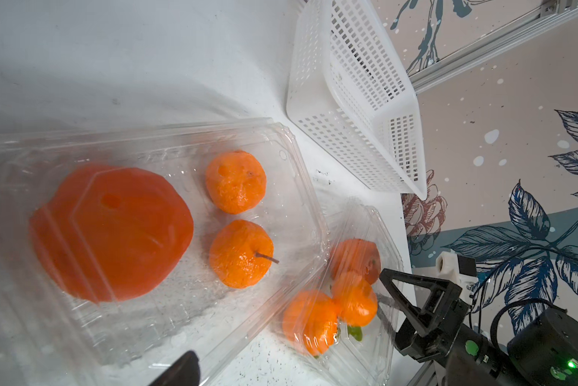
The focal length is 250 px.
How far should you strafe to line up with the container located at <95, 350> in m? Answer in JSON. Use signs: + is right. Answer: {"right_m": -0.153}
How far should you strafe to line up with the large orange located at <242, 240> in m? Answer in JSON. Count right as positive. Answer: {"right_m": -0.072}
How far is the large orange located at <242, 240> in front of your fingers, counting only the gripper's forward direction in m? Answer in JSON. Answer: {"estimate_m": 0.132}
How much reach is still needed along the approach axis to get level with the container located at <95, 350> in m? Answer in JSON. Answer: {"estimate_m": 0.051}
